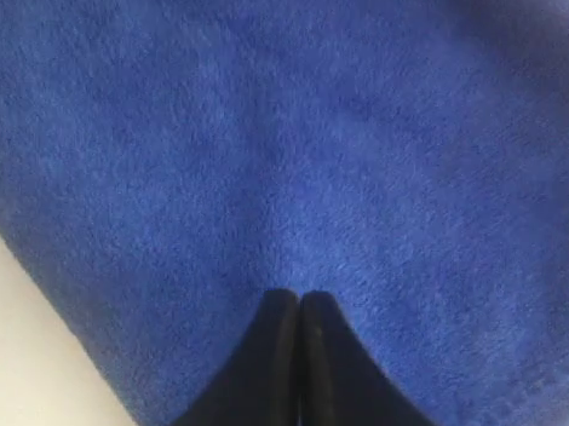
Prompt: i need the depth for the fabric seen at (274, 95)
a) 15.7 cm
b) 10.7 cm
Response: a)

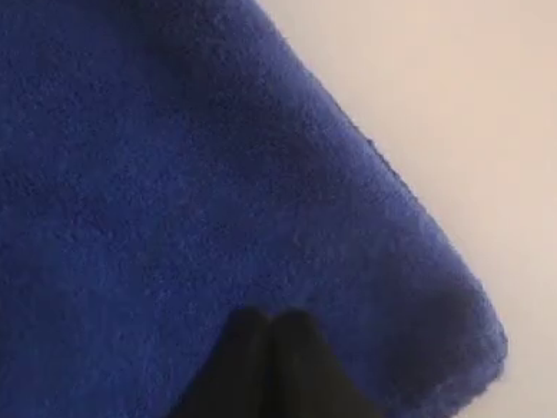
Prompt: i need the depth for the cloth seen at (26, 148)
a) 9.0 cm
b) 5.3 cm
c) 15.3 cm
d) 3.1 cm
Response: c)

